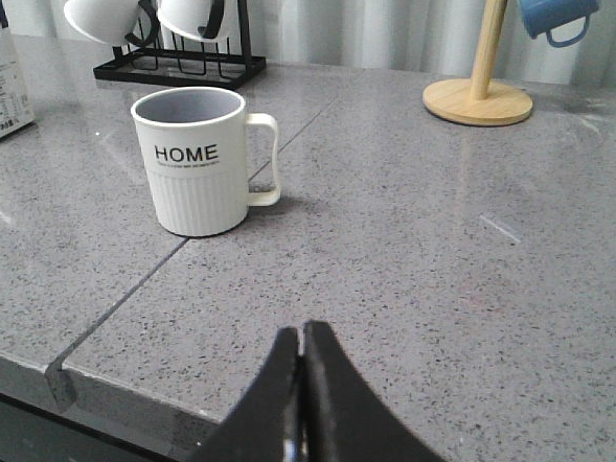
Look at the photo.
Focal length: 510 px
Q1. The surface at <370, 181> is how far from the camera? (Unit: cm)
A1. 48.1 centimeters

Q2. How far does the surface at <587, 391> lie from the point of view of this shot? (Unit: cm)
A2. 28.2 centimeters

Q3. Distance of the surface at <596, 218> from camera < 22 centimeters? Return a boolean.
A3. false

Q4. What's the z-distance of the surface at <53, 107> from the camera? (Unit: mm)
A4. 652 millimeters

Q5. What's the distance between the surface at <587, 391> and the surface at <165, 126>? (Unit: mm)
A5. 299 millimeters

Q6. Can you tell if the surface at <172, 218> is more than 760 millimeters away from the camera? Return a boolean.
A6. false

